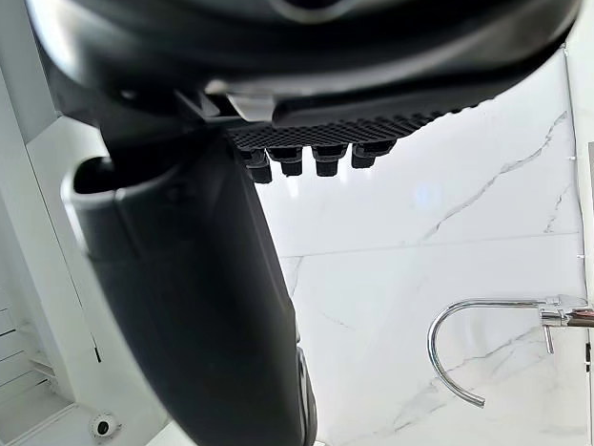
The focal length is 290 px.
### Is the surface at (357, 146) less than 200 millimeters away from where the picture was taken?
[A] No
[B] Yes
B

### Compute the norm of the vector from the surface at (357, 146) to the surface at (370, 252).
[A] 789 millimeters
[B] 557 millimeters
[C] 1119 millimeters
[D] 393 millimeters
A

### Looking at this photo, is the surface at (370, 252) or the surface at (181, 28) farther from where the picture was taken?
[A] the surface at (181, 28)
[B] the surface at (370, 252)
B

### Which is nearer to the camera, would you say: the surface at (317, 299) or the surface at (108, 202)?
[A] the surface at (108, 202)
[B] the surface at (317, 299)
A

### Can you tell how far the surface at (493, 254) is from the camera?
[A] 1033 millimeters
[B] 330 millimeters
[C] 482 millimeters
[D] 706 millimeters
D

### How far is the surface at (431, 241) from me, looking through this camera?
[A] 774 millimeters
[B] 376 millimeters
A

